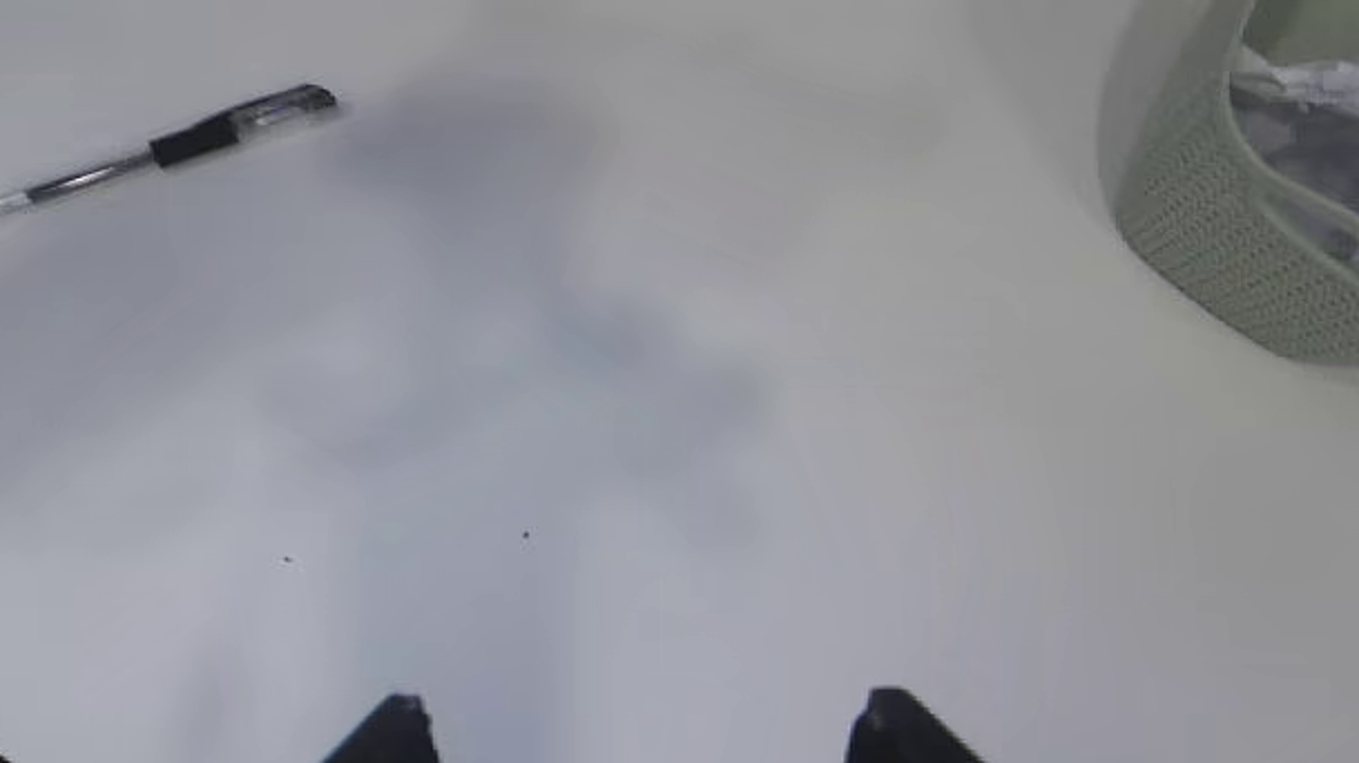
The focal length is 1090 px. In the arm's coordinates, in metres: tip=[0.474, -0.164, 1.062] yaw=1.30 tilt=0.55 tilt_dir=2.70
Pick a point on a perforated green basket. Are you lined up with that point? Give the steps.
Perforated green basket: pixel (1203, 206)
Where the gripper would land: (544, 648)
Gap right in the picture ≈ 0.236 m
Gap up in the picture ≈ 0.158 m
Picture right, in the arm's axes = (cos(yaw), sin(yaw)) = (cos(1.30), sin(1.30)) = (0.267, 0.964)
Picture up, in the arm's axes = (-sin(yaw), cos(yaw)) = (-0.964, 0.267)
Move = gap right × picture right + gap up × picture up = 0.236 × (0.267, 0.964) + 0.158 × (-0.964, 0.267) = (-0.089, 0.270) m
Target = tip + move = (0.474, -0.164) + (-0.089, 0.270) = (0.385, 0.106) m
Length of the move = √((-0.089)² + 0.270²) = 0.284 m
Lined up (within 0.02 m)? 0.284 ≥ 0.02, so no
